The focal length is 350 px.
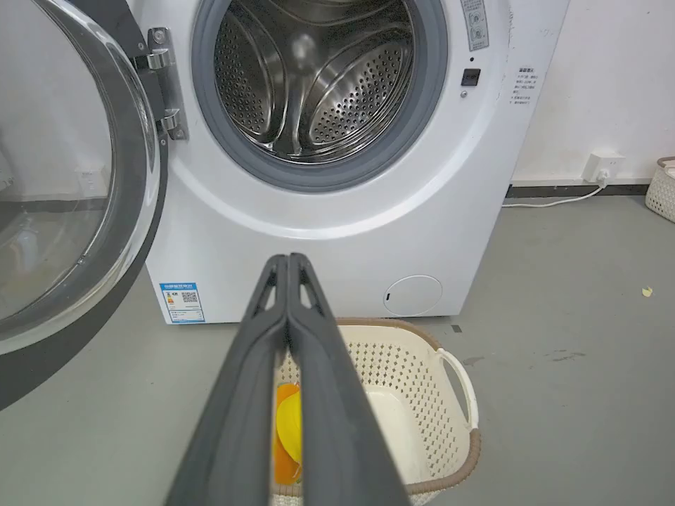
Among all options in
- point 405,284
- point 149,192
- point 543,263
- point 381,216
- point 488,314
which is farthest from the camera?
point 543,263

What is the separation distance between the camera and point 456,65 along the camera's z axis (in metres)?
0.463

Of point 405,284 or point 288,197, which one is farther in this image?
point 405,284

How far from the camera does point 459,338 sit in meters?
0.734

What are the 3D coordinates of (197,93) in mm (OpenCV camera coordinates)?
(-188, -216, 435)

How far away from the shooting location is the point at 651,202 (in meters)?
1.195

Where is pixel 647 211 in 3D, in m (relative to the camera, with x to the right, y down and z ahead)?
(1.003, -0.134, 1.183)

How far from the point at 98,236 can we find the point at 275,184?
267mm

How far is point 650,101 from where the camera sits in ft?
3.529

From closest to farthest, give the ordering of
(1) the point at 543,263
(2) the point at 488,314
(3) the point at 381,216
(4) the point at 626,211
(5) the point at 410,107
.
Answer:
(5) the point at 410,107, (3) the point at 381,216, (2) the point at 488,314, (1) the point at 543,263, (4) the point at 626,211

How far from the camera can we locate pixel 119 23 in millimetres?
315

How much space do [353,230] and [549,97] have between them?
2.788 feet

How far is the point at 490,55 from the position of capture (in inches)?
18.05

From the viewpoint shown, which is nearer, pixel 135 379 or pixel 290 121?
pixel 135 379

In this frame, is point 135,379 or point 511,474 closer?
point 511,474

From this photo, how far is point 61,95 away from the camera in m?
0.256

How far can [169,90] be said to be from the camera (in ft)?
1.389

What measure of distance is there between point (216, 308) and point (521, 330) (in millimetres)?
631

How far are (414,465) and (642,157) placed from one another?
128.1 centimetres

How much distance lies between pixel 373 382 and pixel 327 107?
0.621 meters

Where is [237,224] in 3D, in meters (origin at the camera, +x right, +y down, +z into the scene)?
(-0.164, -0.046, 0.541)

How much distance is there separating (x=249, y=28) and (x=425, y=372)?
2.432ft

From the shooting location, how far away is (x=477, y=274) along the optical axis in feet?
2.942
